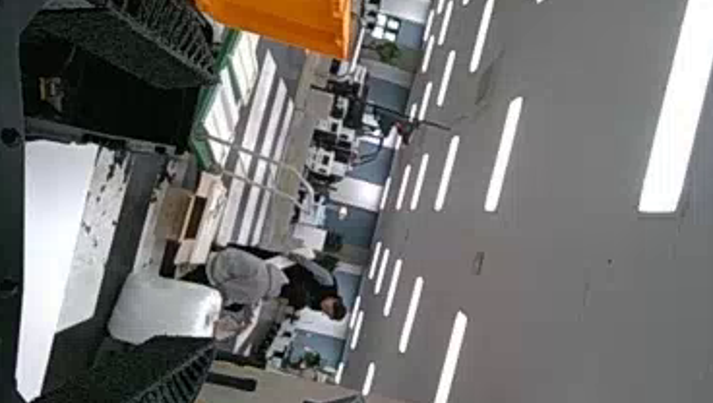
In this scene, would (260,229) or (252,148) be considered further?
(260,229)

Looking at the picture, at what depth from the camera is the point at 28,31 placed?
450mm

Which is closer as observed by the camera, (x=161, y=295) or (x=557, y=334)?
(x=161, y=295)

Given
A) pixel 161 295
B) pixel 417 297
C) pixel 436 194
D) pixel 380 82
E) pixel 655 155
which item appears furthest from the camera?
pixel 380 82

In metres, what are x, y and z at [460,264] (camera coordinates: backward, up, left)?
(-5.161, -0.787, -1.295)

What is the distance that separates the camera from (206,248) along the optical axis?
3.292 metres

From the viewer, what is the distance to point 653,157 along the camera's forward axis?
2198mm

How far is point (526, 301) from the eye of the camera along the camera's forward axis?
10.691ft

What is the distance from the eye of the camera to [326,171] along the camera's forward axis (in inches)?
375.99

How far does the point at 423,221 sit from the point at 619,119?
17.619ft

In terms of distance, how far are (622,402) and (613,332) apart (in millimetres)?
359

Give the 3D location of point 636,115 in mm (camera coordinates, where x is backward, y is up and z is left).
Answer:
(-2527, 537, -1742)

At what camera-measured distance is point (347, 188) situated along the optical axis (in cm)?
1285.7

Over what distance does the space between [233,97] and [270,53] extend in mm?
1640

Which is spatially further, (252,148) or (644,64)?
(252,148)

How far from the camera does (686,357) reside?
5.589 ft

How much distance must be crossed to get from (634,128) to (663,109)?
294mm

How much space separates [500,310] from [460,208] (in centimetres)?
233.9

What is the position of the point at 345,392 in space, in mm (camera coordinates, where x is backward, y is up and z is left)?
(-3004, -1383, 74)

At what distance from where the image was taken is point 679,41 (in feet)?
7.321

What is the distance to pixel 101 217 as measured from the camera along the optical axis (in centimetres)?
209.6

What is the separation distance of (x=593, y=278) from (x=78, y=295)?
282.1 cm

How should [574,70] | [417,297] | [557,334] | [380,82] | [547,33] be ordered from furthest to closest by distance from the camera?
[380,82] → [417,297] → [547,33] → [574,70] → [557,334]
